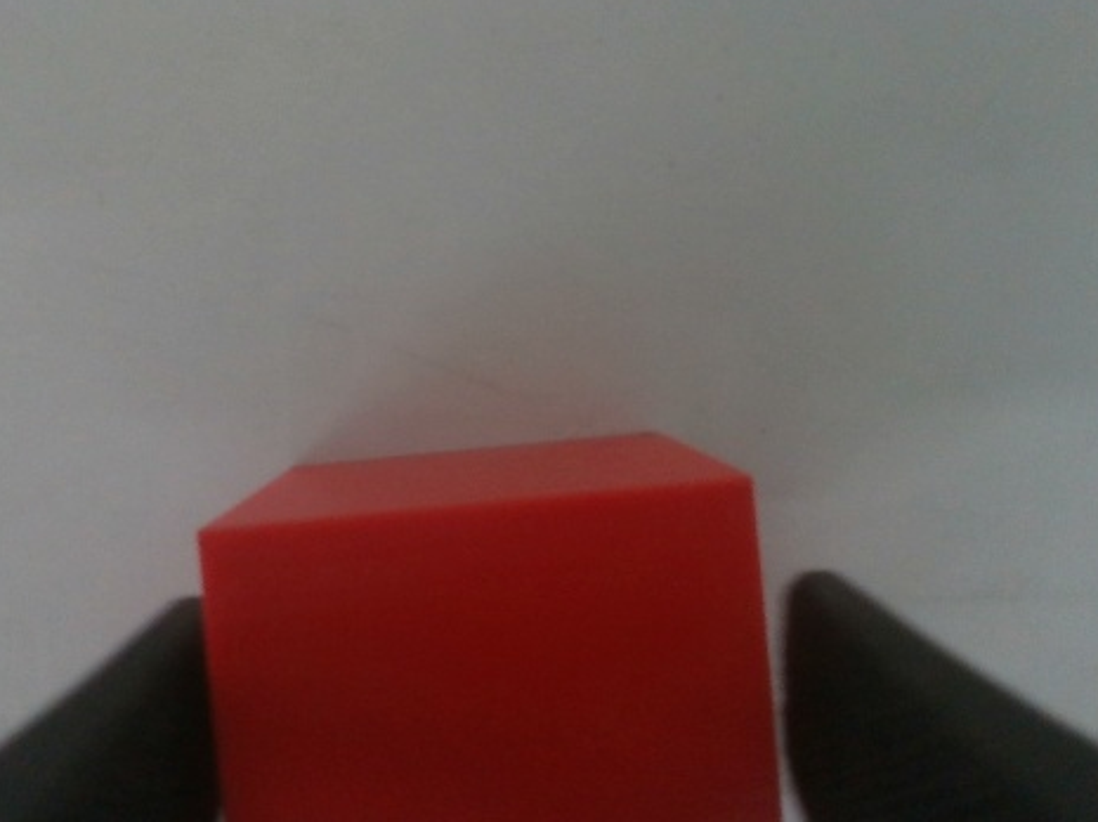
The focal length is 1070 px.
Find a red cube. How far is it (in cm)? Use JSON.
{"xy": [485, 608], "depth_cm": 10.1}
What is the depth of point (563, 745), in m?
0.101
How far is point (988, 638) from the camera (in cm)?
14.8
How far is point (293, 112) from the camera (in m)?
0.146
